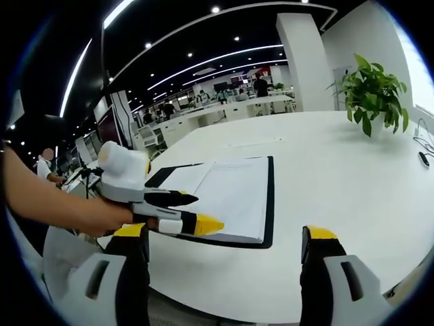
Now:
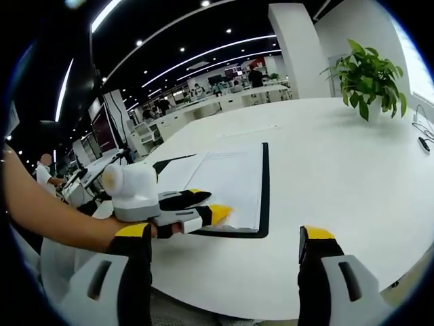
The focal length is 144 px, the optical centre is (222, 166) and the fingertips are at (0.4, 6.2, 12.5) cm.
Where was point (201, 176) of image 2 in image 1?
[207, 186]
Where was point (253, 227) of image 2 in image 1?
[258, 238]
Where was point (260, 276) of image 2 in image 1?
[263, 282]
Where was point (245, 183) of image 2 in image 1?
[251, 195]
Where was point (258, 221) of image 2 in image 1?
[262, 232]
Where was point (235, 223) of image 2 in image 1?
[240, 232]
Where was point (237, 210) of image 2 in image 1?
[243, 222]
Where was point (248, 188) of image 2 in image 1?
[253, 201]
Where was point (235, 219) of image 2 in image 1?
[241, 229]
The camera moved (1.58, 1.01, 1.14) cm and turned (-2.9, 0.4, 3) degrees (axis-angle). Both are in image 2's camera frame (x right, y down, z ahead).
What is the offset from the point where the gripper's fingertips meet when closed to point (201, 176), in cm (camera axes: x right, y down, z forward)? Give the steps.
In image 1: (207, 186)
Lens distortion: small
Corrected for the turn = (207, 186) rotated by (2.9, -0.4, -3) degrees = (207, 179)
Disparity in x = 207 − 201 = 6 px, too small to triangulate
Depth by eye ≈ 37.6 cm
Right of the camera ≈ -5.7 cm
Down from the camera ≈ 2.5 cm
From the fingertips = (right, down, depth) − fingertips = (-5.7, 2.5, 37.6) − (0.4, 6.2, 12.5) = (-6.1, -3.7, 25.1) cm
Would the fingertips close on that exact spot? no
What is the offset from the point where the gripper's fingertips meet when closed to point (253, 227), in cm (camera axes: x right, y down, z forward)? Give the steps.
In image 1: (258, 238)
Lens distortion: too large to triangulate
Depth by eye ≈ 20.0 cm
Right of the camera ≈ 4.8 cm
Down from the camera ≈ 9.2 cm
From the fingertips = (right, down, depth) − fingertips = (4.8, 9.2, 20.0) − (0.4, 6.2, 12.5) = (4.4, 3.0, 7.5) cm
Would the fingertips close on that exact spot? no
